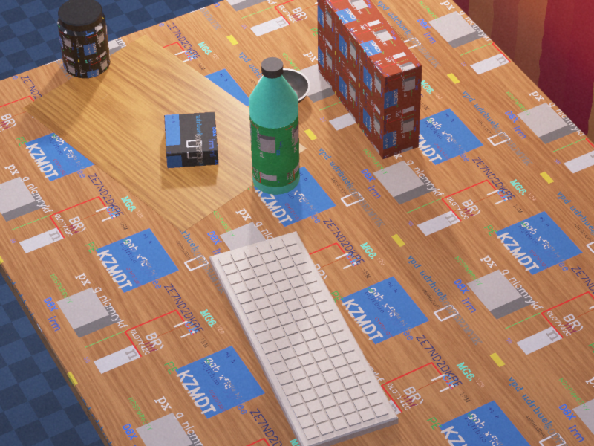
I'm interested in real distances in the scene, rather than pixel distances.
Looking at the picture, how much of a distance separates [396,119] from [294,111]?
0.579ft

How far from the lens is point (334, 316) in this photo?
2445 millimetres

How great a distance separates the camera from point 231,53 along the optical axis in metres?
2.851

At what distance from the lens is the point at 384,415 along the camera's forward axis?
7.640 feet

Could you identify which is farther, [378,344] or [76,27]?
[76,27]

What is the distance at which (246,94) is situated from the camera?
9.129 ft

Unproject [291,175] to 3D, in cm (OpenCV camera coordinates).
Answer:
(-0.8, -6.9, 261.4)

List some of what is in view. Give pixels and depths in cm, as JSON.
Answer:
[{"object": "box", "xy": [370, 73], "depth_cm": 260.9}, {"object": "bottle", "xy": [274, 131], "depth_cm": 254.1}]

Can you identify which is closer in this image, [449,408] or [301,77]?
[449,408]

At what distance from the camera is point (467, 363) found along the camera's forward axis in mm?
2405

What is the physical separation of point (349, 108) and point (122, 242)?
1.371 ft

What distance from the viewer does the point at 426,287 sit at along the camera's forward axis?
250.1cm

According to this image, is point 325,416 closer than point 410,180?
Yes

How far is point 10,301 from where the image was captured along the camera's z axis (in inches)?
137.16

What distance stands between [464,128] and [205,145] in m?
0.389

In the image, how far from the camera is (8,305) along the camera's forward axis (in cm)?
347.6

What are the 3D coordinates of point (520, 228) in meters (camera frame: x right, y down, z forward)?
(0.316, 0.008, 2.576)

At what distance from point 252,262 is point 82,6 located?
52.7cm
